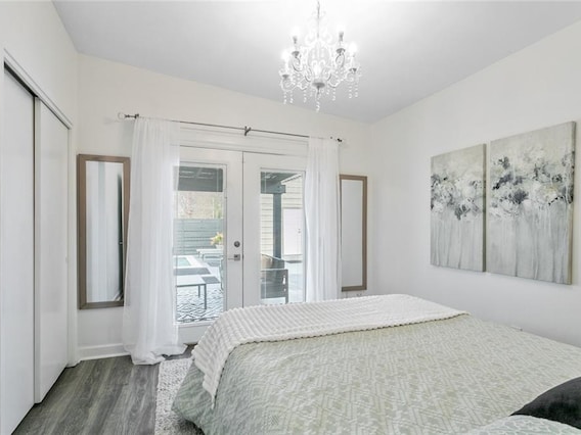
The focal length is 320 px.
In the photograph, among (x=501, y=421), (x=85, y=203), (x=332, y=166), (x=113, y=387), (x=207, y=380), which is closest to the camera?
(x=501, y=421)

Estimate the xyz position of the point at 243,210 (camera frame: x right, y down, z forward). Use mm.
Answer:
(-524, -75, 3588)

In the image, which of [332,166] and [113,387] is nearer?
[113,387]

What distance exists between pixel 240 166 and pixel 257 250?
96 cm

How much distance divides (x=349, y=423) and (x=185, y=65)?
10.4 ft

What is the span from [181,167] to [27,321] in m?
1.88

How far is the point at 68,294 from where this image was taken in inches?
109

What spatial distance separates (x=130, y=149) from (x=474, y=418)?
331cm

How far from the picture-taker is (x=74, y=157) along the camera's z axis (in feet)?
9.40

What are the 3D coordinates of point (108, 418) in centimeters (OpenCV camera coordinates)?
(-118, 130, 205)

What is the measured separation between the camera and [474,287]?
2860mm

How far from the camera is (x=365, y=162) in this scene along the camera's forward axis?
4.25m

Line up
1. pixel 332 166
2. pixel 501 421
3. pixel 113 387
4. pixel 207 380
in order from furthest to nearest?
pixel 332 166 → pixel 113 387 → pixel 207 380 → pixel 501 421

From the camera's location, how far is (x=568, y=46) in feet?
7.18

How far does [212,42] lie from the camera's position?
8.77ft

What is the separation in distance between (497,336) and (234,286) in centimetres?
249

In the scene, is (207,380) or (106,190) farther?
(106,190)

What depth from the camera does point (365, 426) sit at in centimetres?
94

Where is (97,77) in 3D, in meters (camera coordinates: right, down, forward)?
(-1.85, -1.35, 3.03)

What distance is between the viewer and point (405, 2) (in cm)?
210

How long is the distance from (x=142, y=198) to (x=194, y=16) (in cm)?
163

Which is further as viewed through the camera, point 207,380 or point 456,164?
point 456,164

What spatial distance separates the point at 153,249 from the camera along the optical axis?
9.98 feet
